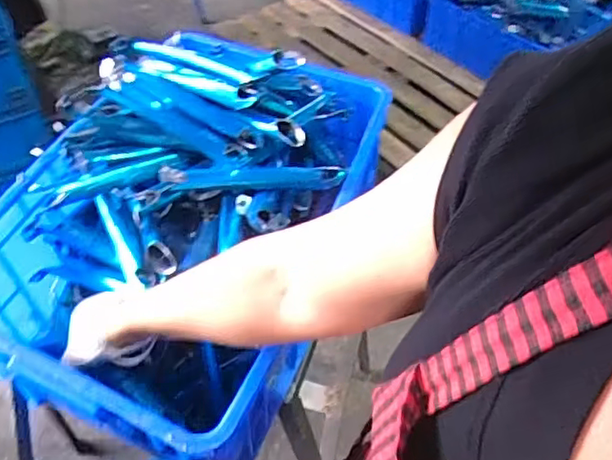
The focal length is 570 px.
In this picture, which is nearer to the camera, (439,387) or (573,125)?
(573,125)

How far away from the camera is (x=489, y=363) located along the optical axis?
0.221m

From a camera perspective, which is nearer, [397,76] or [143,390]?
[143,390]

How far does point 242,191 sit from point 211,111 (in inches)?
3.97

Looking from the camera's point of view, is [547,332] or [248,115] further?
[248,115]

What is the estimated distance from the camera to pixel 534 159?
0.698ft

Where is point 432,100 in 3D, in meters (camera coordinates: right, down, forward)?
(0.415, -0.428, 1.847)

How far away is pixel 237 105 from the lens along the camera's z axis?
638 millimetres

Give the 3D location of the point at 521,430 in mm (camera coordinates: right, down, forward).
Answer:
(77, 71, 204)

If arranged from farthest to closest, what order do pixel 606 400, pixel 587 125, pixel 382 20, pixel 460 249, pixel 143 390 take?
1. pixel 382 20
2. pixel 143 390
3. pixel 460 249
4. pixel 587 125
5. pixel 606 400

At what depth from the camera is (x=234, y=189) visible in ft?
2.125

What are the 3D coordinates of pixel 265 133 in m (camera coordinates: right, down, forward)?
(-0.046, -0.110, 0.646)

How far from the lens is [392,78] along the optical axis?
6.380 ft

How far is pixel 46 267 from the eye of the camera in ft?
2.300

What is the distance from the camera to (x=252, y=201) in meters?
0.645

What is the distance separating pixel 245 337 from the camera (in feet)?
1.482

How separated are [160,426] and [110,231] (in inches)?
10.06

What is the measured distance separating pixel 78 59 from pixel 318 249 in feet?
6.898

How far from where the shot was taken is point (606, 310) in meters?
0.184

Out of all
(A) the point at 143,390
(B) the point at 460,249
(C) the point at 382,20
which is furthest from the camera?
(C) the point at 382,20

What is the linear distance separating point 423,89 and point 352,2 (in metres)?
0.489

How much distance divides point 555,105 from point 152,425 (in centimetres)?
42.7

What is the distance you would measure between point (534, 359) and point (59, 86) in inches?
76.91
